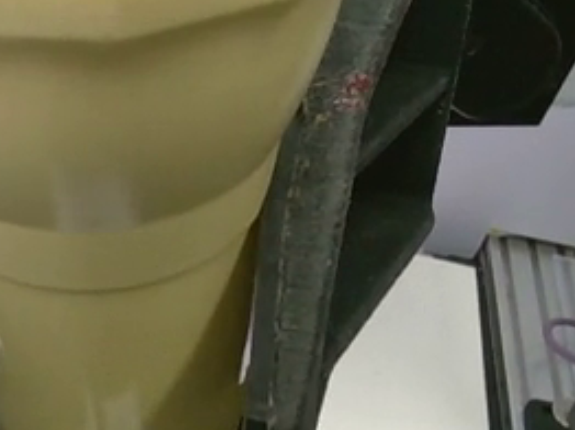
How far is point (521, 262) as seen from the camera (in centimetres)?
88.5

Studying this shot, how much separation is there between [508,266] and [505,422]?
191 millimetres

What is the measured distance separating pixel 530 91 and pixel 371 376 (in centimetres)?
51.2

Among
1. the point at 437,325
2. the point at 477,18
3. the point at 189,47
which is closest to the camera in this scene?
the point at 189,47

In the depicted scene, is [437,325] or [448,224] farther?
[448,224]

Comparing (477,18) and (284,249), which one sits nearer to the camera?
(284,249)

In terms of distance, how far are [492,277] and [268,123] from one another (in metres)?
0.816

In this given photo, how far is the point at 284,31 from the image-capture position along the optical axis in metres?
0.064

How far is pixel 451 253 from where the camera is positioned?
915 millimetres

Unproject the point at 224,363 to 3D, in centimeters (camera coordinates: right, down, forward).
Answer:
(-0.7, 1.6, 9.3)

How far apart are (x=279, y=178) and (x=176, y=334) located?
0.060ft

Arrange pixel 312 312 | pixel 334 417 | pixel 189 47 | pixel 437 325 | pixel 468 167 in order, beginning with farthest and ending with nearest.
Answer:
pixel 468 167 > pixel 437 325 > pixel 334 417 > pixel 312 312 > pixel 189 47

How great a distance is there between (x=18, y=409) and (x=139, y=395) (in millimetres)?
16

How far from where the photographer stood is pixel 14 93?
0.058 meters

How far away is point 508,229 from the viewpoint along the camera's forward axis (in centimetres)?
89.8

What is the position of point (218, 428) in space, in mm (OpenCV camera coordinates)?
(-8, 25, 100)

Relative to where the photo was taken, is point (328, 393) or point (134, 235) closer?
point (134, 235)

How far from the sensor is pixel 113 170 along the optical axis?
0.210 feet

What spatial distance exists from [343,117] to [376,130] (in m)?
0.026

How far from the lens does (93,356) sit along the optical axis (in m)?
0.081

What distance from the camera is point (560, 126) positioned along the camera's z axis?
0.814 m

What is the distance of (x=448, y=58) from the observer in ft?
0.444

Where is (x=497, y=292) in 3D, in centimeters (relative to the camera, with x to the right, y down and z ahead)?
(19.5, 7.5, 84.5)
